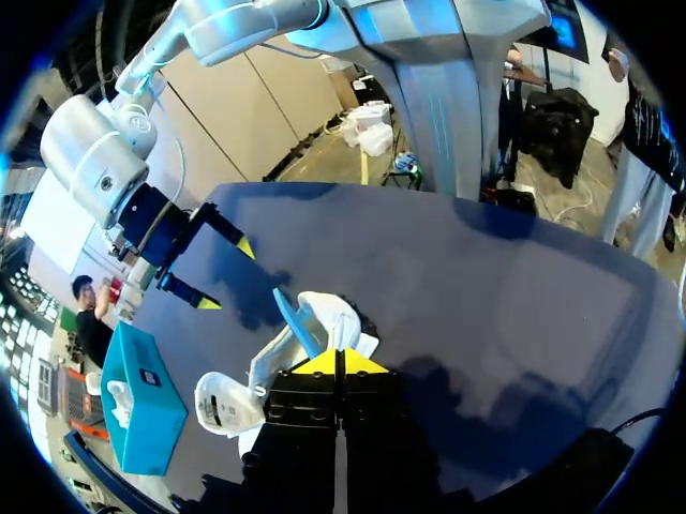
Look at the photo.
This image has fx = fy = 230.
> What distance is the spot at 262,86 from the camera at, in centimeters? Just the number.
168.7
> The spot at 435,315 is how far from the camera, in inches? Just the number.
11.2
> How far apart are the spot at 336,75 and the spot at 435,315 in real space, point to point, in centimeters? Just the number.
295.3
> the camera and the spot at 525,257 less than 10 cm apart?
No
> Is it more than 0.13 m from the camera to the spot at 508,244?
Yes
